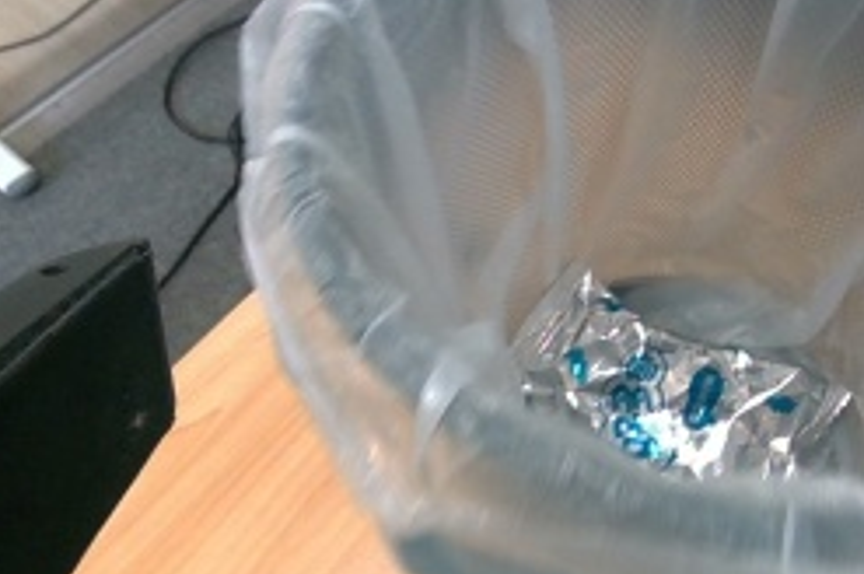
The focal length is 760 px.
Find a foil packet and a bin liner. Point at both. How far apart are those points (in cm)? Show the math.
Foil packet: at (718, 411), depth: about 38.1 cm
Bin liner: at (722, 75), depth: about 30.5 cm
Difference across the image: about 15.0 cm
Depth difference = 38.1 - 30.5 = 7.6 cm
Straight-line distance = sqrt(difference across the image^2 + depth difference^2) = sqrt(15.0^2 + 7.6^2) = 16.8 cm
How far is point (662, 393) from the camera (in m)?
0.391
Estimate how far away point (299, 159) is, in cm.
17.7
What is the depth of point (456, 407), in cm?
13.6
